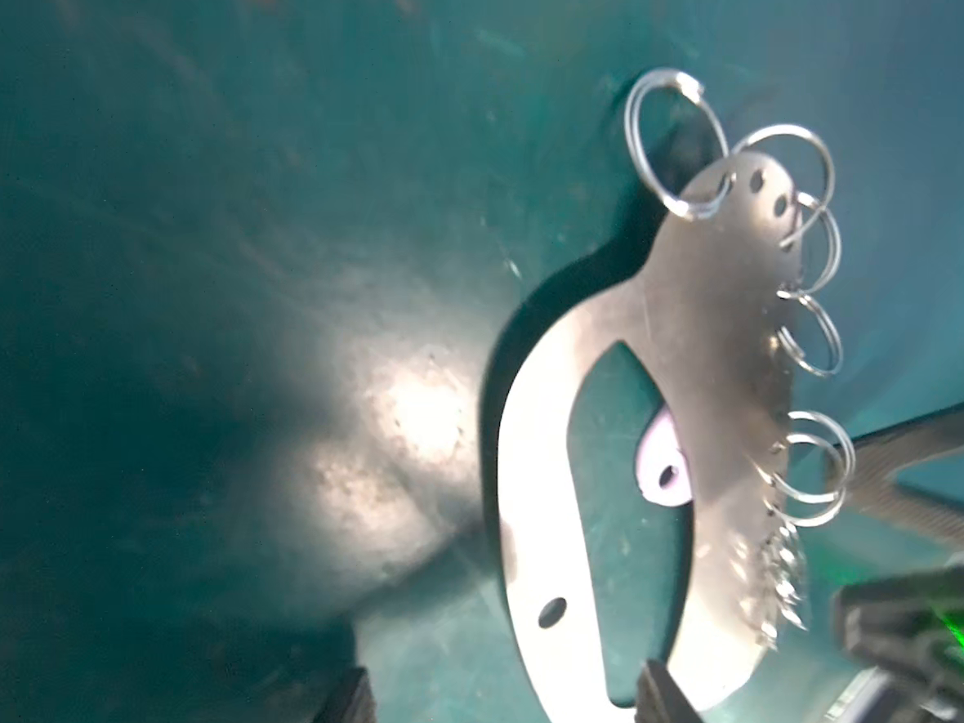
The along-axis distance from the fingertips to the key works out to 4.2 centimetres.
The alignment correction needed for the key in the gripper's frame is 3.8 centimetres right and 1.5 centimetres up.
